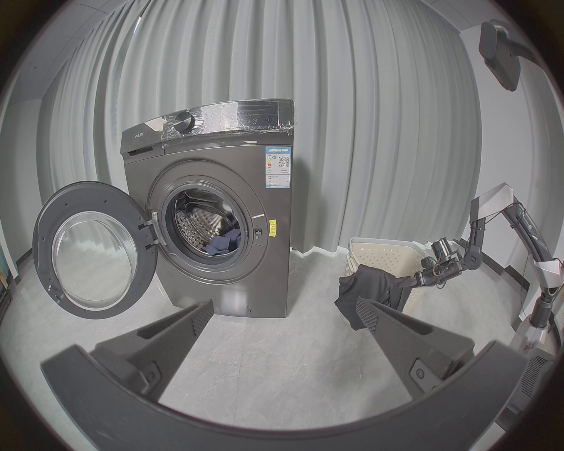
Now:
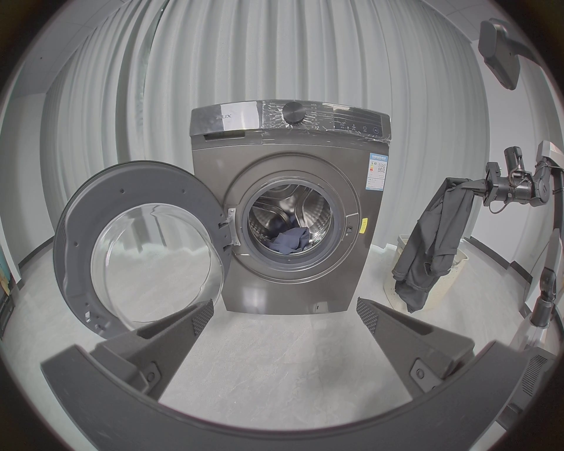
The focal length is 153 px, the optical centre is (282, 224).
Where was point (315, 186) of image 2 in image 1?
[213, 189]
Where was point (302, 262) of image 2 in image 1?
[224, 264]
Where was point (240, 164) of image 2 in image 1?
[153, 174]
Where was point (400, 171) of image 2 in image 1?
[366, 168]
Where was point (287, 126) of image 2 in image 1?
[179, 135]
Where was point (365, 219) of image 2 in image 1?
[273, 221]
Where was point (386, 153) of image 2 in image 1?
[288, 144]
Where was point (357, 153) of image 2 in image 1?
[250, 150]
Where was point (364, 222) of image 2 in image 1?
[272, 224]
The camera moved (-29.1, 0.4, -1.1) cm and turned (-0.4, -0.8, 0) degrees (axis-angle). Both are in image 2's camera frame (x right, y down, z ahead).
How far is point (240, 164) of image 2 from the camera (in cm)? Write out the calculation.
Same point in image 1: (153, 174)
Lens distortion: too large to triangulate
Estimated depth ≈ 40.0 cm
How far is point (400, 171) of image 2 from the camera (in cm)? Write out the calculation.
Same point in image 1: (366, 168)
Lens distortion: too large to triangulate
Estimated depth ≈ 91.9 cm
